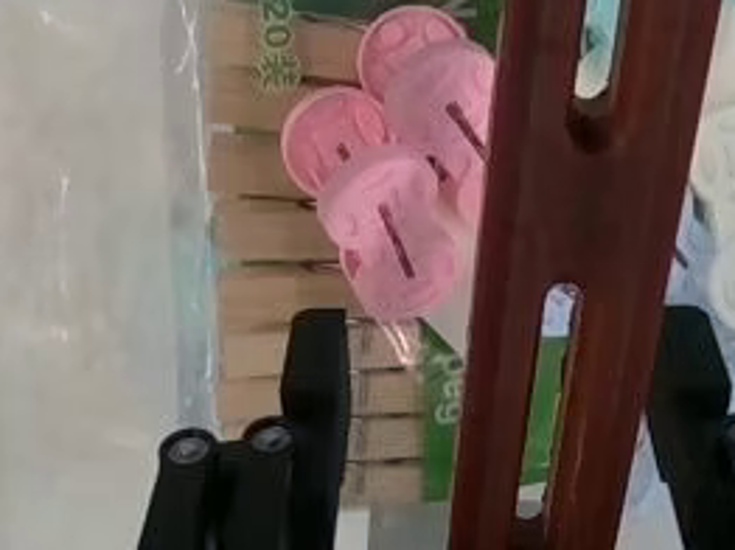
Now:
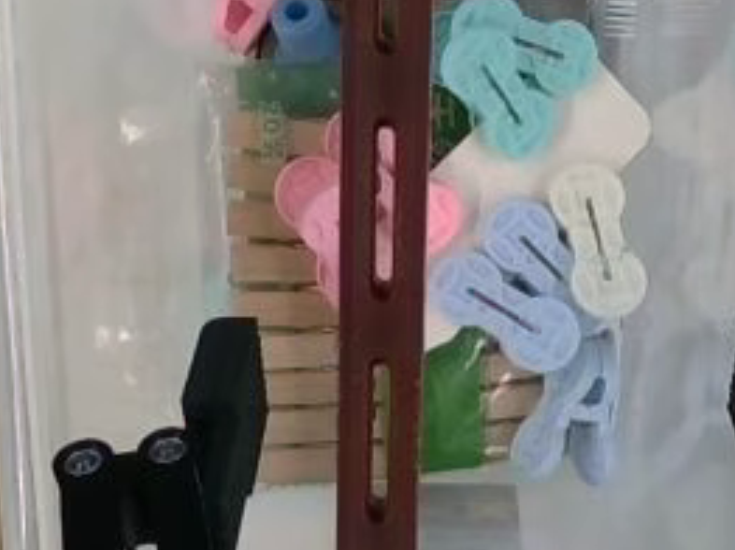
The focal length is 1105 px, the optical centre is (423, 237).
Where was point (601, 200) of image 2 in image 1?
out of view
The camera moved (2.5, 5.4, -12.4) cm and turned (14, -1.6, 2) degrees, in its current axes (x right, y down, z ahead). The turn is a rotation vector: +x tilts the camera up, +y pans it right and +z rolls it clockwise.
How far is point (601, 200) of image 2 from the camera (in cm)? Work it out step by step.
In image 1: out of view, so can't triangulate
Estimated depth ≈ 37.3 cm
